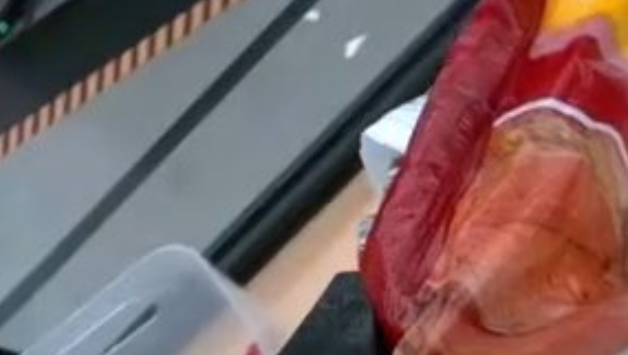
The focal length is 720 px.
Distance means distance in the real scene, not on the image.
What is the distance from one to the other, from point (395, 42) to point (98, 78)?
91.8 cm

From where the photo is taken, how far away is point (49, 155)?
1.931 metres

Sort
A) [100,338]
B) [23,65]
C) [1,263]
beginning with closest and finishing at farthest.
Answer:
1. [100,338]
2. [1,263]
3. [23,65]

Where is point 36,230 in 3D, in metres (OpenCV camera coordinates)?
(-0.705, 0.135, 1.812)

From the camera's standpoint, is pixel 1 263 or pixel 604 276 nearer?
pixel 604 276

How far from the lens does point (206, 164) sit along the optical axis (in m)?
1.594

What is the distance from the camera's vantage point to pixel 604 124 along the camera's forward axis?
0.091m

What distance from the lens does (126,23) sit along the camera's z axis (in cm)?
201.2

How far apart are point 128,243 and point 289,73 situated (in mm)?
524

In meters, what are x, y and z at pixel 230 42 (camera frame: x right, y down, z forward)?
(-0.203, -0.326, 1.738)

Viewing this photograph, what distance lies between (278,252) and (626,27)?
0.885 feet

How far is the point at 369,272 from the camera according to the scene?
94 mm

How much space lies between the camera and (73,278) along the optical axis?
1.655 m

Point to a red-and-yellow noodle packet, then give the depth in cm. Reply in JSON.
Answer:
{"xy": [578, 221], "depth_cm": 8.7}

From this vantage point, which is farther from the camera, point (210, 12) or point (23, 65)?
point (23, 65)

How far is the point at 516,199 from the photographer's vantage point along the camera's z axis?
8.6 centimetres

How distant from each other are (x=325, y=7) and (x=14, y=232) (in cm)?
98.9

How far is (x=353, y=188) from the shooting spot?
0.346 metres
